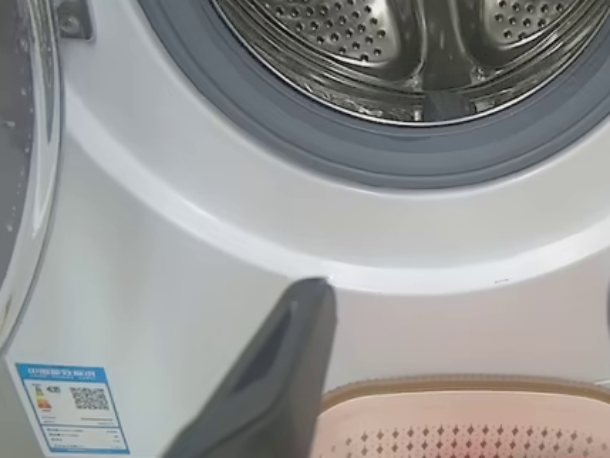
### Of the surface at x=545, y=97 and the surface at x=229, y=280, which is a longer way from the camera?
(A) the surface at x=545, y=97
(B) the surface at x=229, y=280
B

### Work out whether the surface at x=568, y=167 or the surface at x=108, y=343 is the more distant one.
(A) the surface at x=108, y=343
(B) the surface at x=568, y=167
A

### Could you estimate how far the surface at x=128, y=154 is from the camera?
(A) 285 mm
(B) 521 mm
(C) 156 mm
B

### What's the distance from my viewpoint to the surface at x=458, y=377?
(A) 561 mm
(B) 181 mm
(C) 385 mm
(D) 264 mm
A

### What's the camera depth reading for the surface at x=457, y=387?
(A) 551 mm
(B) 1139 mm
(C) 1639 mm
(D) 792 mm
A

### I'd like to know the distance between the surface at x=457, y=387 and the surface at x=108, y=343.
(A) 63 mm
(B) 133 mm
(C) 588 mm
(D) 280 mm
D

